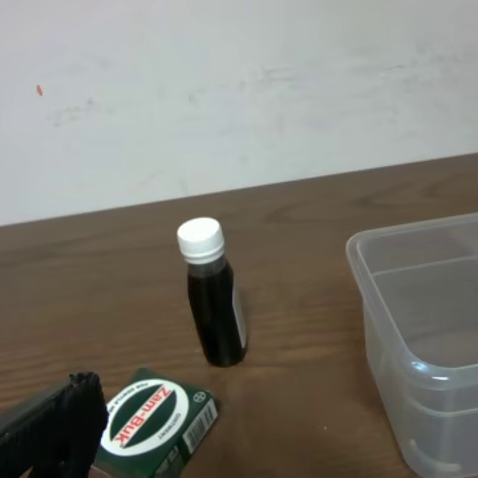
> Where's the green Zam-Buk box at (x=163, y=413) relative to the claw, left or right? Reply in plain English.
Aligning the TCP with the green Zam-Buk box requires a shift to the left.
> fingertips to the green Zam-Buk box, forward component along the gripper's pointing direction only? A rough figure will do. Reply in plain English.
For the fingertips to be even with the green Zam-Buk box, the arm must advance 130 millimetres.
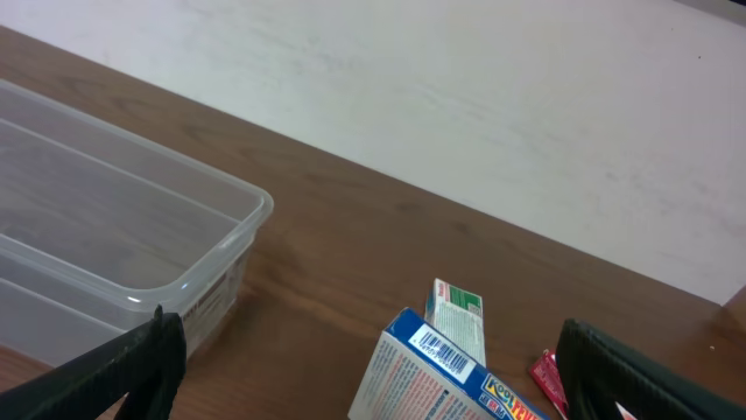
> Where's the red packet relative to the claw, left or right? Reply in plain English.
Aligning the TCP with the red packet requires a shift to the right.
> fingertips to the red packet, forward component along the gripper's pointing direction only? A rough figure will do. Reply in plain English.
For the fingertips to be even with the red packet, the arm must advance 171 millimetres.
